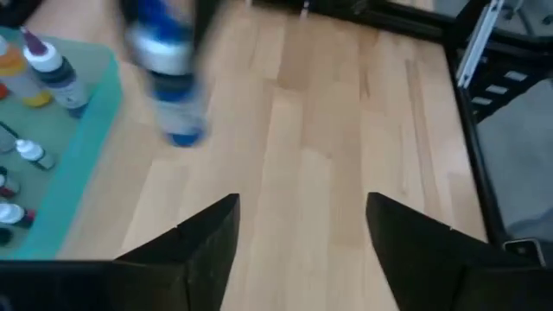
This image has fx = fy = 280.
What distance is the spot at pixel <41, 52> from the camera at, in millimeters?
around 280 mm

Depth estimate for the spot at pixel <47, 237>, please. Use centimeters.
around 26.3 cm

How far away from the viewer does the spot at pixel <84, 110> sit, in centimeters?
around 35.2 cm

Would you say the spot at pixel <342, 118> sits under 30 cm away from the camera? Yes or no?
no

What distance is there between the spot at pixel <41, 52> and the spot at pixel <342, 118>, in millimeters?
around 379 mm

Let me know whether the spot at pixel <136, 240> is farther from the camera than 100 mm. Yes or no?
yes

